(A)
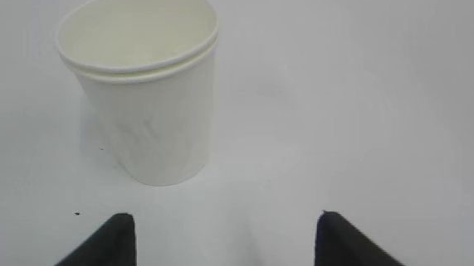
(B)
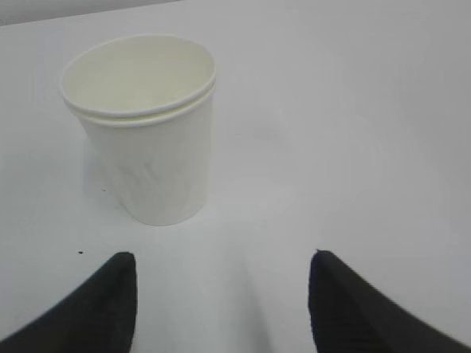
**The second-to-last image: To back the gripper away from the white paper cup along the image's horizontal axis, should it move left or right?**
Right.

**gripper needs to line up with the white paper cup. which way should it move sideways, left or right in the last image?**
Left.

